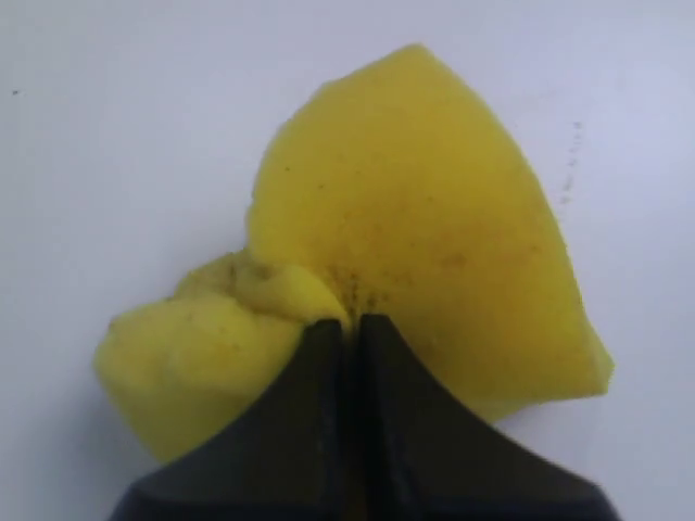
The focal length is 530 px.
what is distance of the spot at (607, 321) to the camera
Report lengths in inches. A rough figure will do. 7 inches
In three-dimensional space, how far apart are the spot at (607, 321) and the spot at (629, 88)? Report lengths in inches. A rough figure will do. 4 inches
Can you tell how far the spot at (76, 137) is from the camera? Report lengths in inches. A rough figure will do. 8 inches
